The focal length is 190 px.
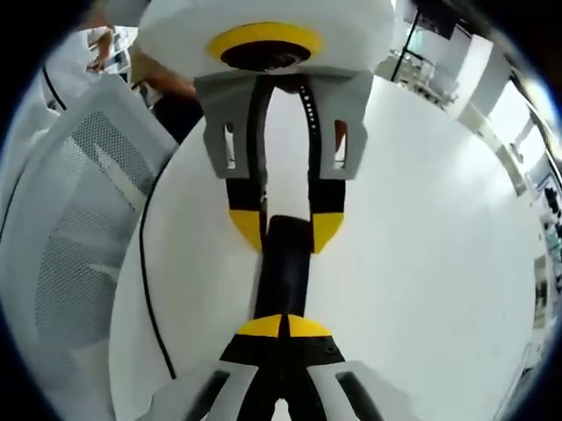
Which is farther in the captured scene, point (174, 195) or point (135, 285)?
point (174, 195)

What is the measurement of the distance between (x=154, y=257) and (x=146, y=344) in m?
0.097

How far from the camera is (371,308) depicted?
145 mm

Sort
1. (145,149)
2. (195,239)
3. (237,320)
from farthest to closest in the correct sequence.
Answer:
(145,149)
(195,239)
(237,320)

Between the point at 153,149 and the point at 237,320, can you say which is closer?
the point at 237,320

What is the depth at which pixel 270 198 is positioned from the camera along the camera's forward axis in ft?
0.607

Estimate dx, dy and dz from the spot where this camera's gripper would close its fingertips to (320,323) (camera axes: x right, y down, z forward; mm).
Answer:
(21, 31, 13)

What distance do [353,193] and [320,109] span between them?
0.131 metres

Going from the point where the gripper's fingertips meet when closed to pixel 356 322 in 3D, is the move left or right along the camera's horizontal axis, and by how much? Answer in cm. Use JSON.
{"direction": "right", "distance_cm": 5.5}

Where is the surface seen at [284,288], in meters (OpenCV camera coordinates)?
(0.001, 0.049, 0.133)

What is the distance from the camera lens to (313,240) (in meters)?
0.143

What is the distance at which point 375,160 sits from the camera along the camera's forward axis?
0.708 feet

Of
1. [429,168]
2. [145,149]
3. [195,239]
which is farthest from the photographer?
[429,168]

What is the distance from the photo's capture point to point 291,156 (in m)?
0.209

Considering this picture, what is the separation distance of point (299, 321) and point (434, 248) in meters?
0.189

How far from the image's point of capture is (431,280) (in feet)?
0.503

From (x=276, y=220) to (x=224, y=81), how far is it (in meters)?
0.115

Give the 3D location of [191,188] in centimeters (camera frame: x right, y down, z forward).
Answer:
(-10.1, -3.9, 18.7)

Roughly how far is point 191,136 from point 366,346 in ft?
1.082

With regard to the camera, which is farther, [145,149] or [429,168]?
[429,168]

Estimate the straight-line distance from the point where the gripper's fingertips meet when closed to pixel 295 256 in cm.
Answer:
3.4

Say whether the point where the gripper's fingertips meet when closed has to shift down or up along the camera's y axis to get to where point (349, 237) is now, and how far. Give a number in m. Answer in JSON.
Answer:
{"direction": "up", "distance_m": 0.041}

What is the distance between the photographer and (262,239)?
14.8 cm

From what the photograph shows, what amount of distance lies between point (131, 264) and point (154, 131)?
17.5cm

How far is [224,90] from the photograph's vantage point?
0.072 metres

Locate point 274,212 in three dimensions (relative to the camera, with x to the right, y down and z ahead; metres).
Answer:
(-0.008, -0.010, 0.179)

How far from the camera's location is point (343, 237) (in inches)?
6.74
